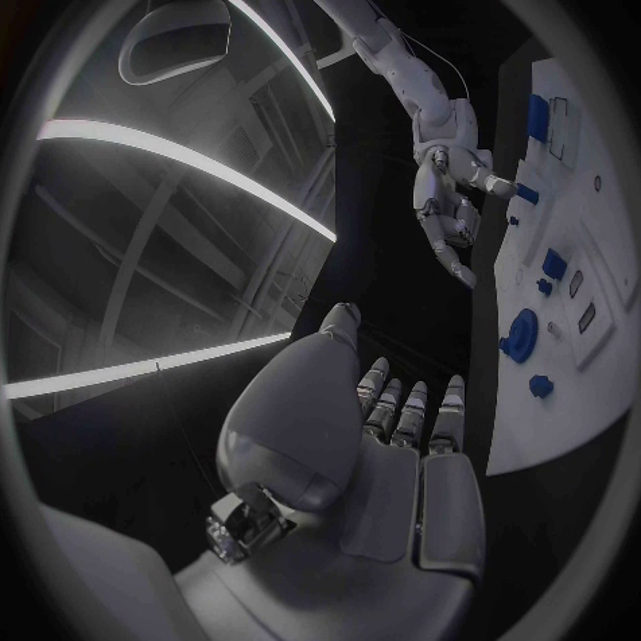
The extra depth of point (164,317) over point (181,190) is 0.31 meters.
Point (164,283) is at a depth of 1.71 meters.
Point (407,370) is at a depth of 1.05 meters.
